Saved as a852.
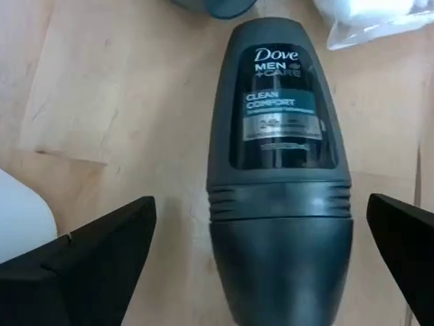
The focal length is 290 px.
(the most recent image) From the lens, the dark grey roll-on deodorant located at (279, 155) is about 0.082 m away.
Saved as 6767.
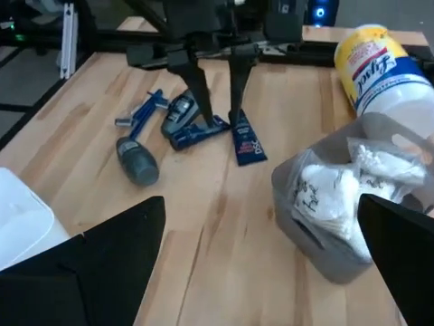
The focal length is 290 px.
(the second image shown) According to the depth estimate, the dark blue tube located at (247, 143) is 0.459 m from the camera.
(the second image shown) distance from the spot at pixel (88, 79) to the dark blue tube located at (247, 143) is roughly 0.389 m
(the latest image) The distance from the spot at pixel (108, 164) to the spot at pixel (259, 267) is 0.280 m.
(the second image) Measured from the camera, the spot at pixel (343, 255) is 0.273 m away.
